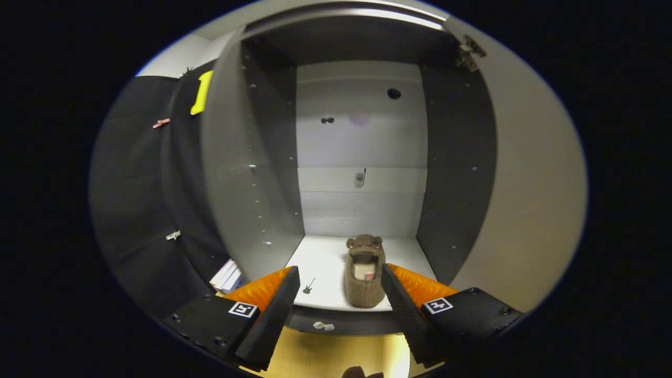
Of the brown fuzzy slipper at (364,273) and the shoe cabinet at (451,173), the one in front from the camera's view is the shoe cabinet.
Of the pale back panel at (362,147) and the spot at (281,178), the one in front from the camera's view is the spot at (281,178).
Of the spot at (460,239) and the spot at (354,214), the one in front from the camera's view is the spot at (460,239).
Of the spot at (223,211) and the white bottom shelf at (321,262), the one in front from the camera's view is the spot at (223,211).
